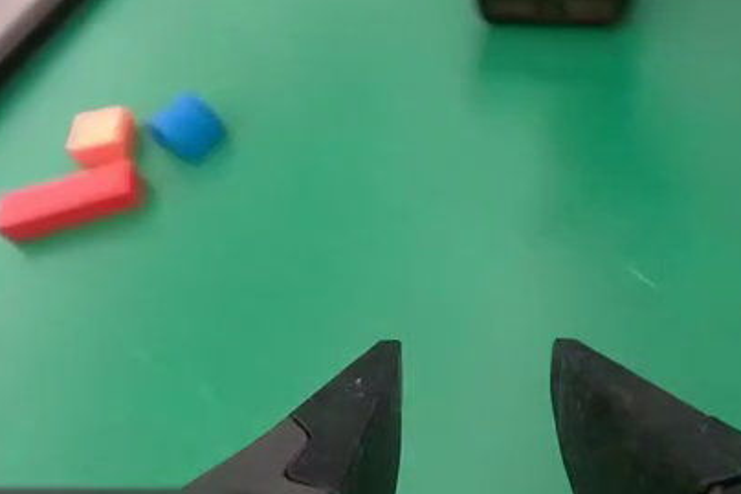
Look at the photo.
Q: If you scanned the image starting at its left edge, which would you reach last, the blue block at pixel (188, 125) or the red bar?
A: the blue block
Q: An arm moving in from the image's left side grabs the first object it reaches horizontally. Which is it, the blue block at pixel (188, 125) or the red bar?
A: the red bar
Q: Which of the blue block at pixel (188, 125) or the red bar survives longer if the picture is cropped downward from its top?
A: the red bar
